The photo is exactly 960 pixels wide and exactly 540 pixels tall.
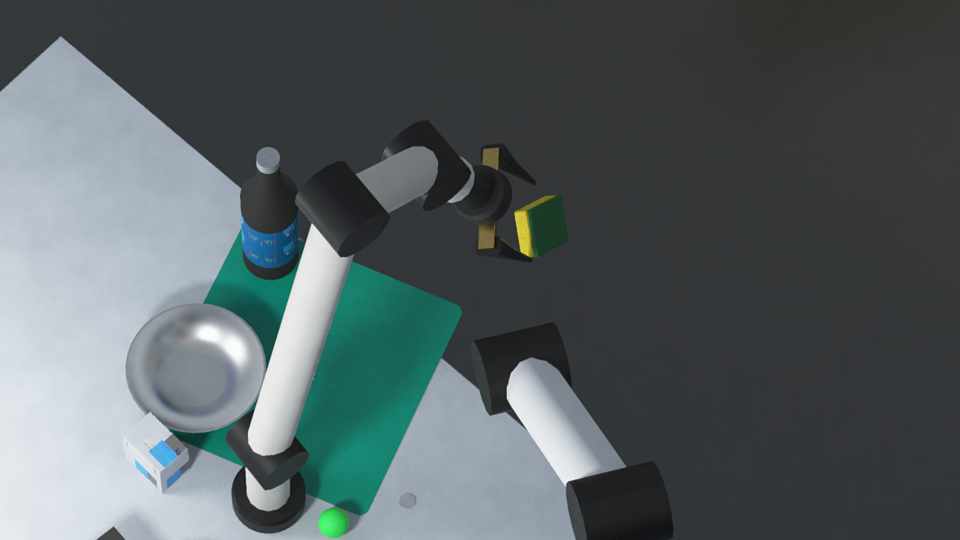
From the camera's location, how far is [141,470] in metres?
4.549

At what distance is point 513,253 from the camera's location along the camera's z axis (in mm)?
4312

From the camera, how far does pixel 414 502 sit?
4.559m

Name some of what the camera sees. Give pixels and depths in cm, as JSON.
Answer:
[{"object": "ball", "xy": [333, 523], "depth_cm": 450.4}, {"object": "bottle", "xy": [269, 219], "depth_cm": 450.9}]

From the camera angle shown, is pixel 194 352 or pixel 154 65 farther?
pixel 154 65

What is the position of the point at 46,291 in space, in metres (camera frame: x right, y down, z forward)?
(-0.584, 0.029, 4.661)

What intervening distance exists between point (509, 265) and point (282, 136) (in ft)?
1.406

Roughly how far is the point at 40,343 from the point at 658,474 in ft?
3.741

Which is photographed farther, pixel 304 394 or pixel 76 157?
pixel 76 157

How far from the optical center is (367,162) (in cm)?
559.3

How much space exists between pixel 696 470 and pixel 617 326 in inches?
10.62

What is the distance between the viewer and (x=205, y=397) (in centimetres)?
460.4

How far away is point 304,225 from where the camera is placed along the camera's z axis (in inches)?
218.20

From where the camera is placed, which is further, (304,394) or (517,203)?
(517,203)

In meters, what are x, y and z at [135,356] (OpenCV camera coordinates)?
(-0.457, 0.115, 4.591)

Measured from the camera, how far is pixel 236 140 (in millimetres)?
5598

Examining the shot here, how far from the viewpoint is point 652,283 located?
552.8 centimetres

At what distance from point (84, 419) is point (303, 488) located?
0.313 metres
